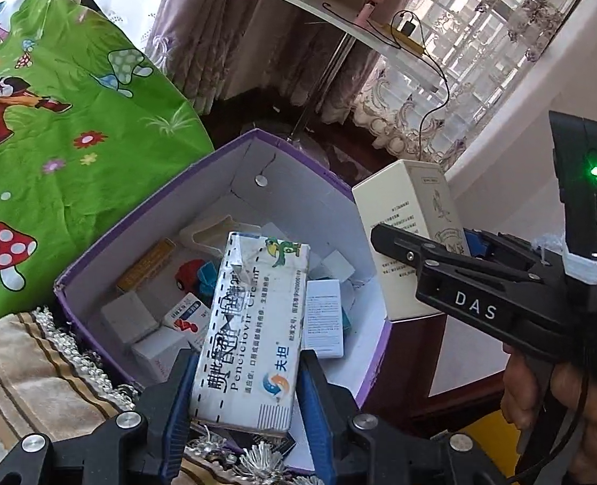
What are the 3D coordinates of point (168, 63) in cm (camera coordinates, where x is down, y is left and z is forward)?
(-57.8, 38.3, 87.2)

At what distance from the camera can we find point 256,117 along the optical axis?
5.102 ft

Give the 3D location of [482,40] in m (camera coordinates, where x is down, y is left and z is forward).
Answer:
(-0.967, -0.917, 1.168)

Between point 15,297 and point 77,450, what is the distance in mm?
185

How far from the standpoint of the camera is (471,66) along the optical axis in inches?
50.07

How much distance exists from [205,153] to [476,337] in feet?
3.378

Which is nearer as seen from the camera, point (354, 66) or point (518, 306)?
point (518, 306)

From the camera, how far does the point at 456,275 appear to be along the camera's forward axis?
0.442 feet

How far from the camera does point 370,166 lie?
177.4 cm

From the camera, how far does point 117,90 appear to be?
32.2 cm

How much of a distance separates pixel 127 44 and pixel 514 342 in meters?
0.474

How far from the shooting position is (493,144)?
121.3cm

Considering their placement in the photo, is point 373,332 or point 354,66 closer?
point 373,332

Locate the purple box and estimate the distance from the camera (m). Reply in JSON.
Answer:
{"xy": [153, 217], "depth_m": 0.283}

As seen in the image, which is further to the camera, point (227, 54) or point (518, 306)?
point (227, 54)

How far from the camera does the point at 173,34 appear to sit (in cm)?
80.1

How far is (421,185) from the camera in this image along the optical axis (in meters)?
0.195

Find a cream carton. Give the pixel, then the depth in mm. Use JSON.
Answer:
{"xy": [254, 329], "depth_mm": 106}

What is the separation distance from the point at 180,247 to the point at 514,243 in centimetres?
33.7
